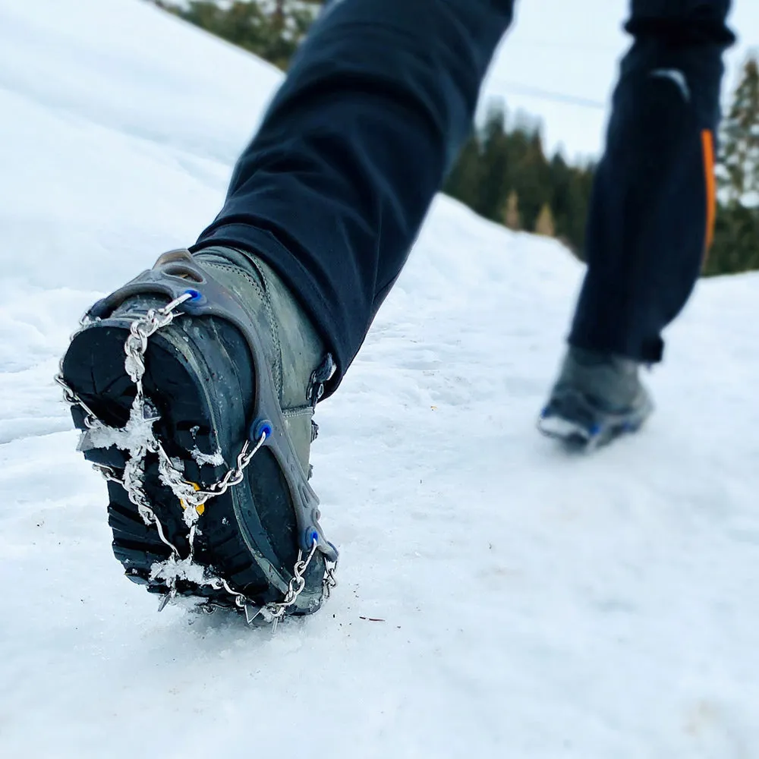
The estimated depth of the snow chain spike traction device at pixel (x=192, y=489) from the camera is 792 mm.
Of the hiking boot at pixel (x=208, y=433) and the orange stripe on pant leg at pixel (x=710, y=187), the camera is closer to the hiking boot.
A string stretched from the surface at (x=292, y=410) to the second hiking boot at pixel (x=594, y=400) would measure 567 mm.
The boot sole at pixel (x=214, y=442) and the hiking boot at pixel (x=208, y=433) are 9 mm apart.
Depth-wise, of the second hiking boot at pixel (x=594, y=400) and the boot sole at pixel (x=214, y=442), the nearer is the boot sole.
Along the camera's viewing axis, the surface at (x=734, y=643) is 940 mm out.
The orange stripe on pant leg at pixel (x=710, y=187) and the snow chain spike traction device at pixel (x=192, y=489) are 805 mm apart.
